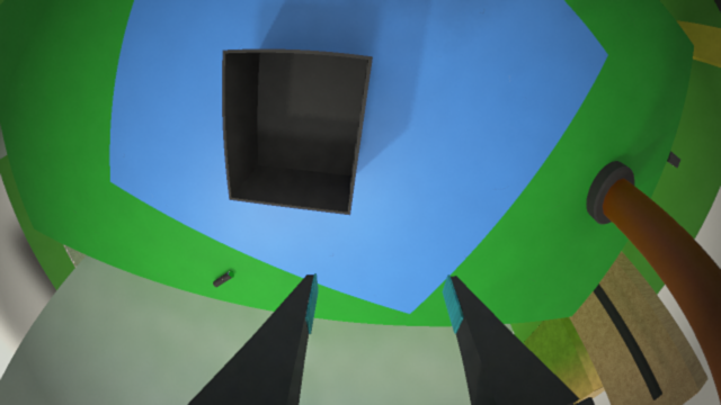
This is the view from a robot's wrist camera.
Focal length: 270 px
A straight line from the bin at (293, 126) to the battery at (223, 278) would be 23.7 centimeters long.
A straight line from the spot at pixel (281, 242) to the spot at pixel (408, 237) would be 14.8 centimeters long.
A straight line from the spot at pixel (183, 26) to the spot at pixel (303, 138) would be 17.1 centimeters long.
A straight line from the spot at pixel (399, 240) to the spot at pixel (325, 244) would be 8.5 centimeters long.
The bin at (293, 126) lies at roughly 23.3 centimeters from the camera.
